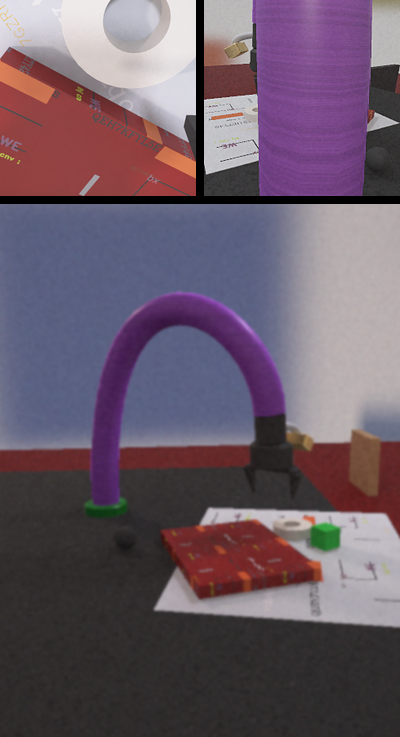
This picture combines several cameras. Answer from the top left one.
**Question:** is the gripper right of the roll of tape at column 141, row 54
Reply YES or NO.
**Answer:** NO

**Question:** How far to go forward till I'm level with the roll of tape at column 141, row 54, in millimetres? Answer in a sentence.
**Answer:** Ignoring sideways offset, the roll of tape at column 141, row 54 is ahead of the fingertips along the approach axis by 54 mm.

